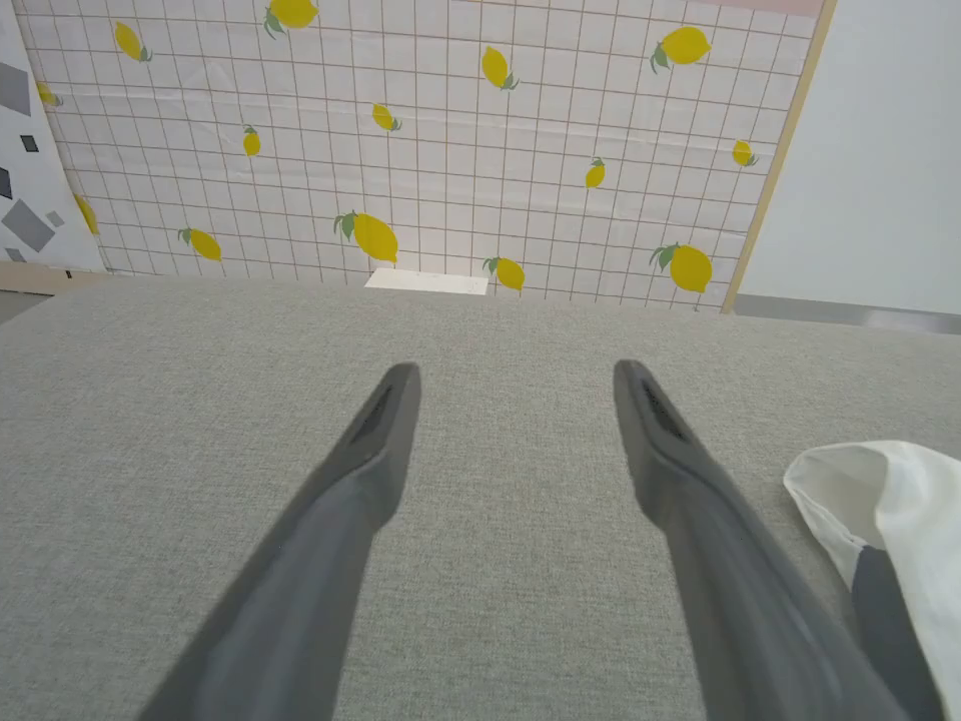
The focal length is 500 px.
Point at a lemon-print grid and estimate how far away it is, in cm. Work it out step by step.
Pixel: (470, 178)
Opposite edges: (57, 134), (771, 157)
Size in the image = √((771 − 57)² + (157 − 134)²) = 714 px
Actual size ≈ 118.0 cm
Distance = focal length × actual size ÷ size in the image = 500 × 118.0 ÷ 714 = 82.6 cm
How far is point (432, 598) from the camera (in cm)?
19.4
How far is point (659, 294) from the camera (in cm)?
89.2
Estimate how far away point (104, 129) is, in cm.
80.6
